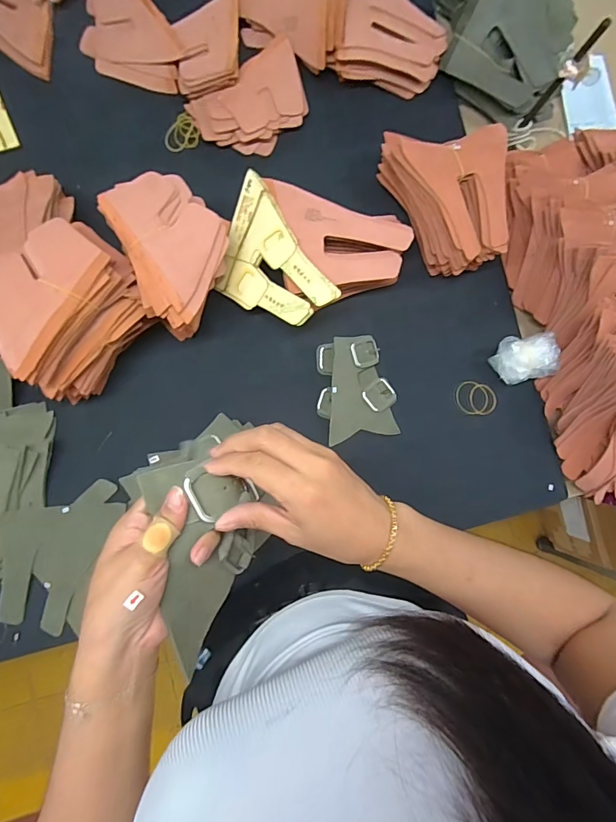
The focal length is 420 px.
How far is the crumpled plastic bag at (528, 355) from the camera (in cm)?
63.2
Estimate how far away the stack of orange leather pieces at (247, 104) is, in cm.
62.9
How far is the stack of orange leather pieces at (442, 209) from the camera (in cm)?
62.8
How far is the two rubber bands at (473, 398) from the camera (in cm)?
65.6
